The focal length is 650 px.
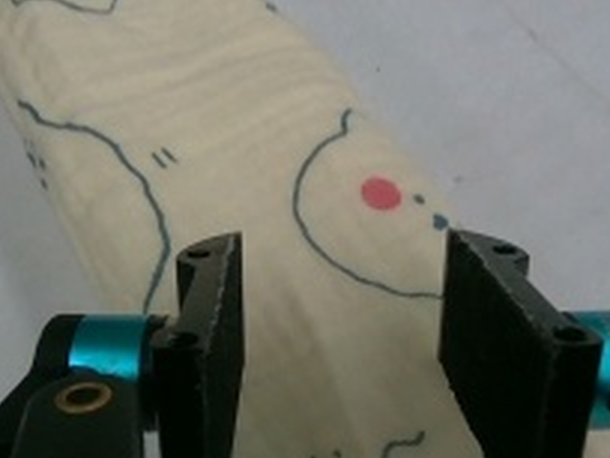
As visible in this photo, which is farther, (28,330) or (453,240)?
(28,330)

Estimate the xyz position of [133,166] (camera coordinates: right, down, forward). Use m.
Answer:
(-0.032, -0.012, 0.121)

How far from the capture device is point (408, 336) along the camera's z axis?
9.8 centimetres

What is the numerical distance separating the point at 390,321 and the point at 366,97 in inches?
3.28

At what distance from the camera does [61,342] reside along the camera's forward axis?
76 millimetres

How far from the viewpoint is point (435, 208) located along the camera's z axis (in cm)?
12.0

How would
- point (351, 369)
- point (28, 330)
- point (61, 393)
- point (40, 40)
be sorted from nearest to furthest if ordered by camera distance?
point (61, 393)
point (351, 369)
point (28, 330)
point (40, 40)

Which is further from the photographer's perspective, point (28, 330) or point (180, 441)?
point (28, 330)

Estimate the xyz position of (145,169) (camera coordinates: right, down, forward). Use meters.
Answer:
(-0.030, -0.011, 0.121)

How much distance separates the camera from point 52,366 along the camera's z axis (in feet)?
0.241

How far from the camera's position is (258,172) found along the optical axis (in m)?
0.119

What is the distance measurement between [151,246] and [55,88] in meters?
0.065

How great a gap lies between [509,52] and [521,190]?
4.2cm

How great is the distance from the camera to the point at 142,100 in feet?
0.452

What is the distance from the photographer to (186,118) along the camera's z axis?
0.132 metres

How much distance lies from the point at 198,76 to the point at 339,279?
65mm

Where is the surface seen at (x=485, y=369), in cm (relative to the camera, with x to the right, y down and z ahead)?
(2.3, 1.8, 8.4)

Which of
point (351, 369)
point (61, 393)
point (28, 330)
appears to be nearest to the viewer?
point (61, 393)

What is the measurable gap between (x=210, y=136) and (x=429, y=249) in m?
0.048

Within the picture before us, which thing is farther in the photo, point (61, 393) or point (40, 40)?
point (40, 40)

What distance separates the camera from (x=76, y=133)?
131 millimetres

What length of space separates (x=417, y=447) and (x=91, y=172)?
0.249 ft

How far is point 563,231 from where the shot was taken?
14.4cm
